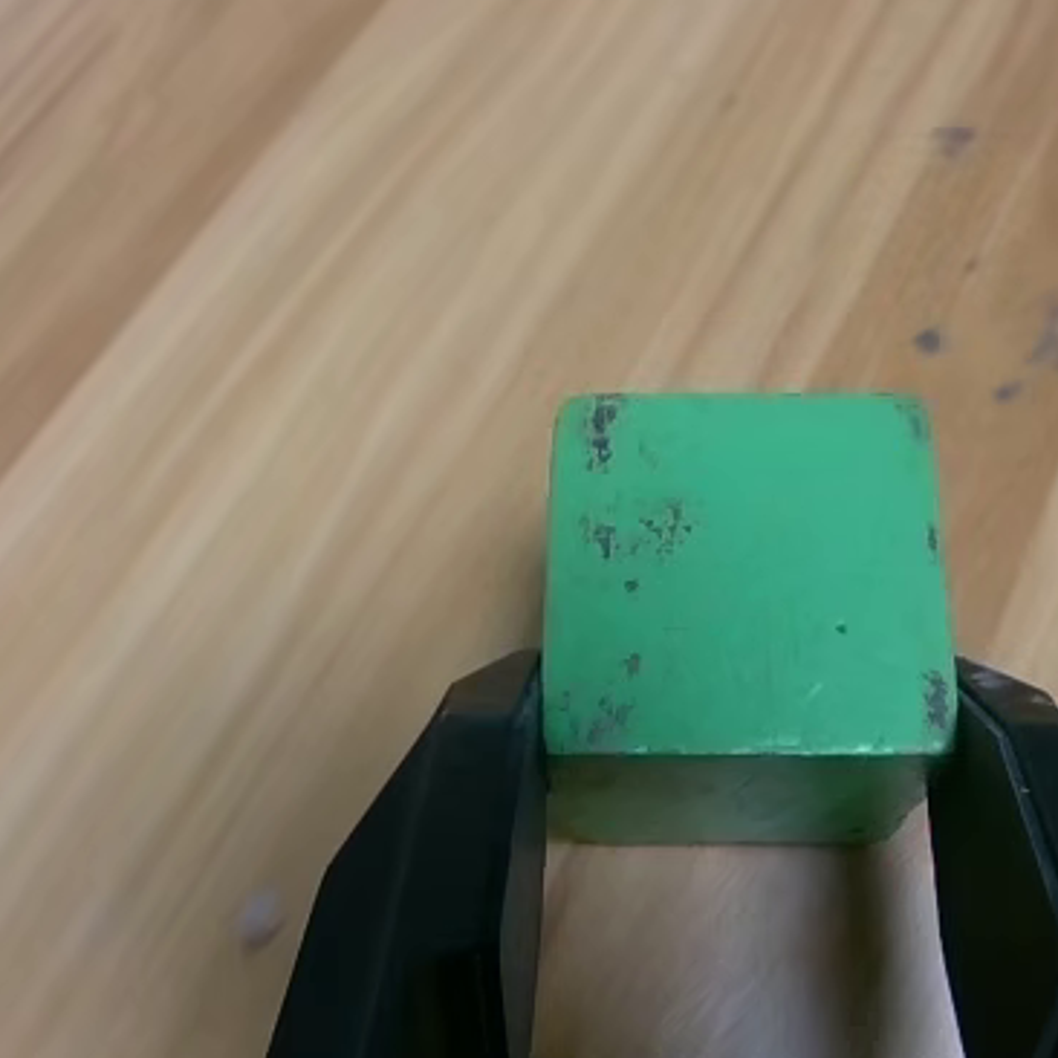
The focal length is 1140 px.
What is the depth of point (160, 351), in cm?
17.5
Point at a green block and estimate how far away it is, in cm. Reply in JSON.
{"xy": [750, 608], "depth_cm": 10.5}
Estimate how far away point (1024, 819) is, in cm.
8.9
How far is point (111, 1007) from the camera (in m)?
0.136
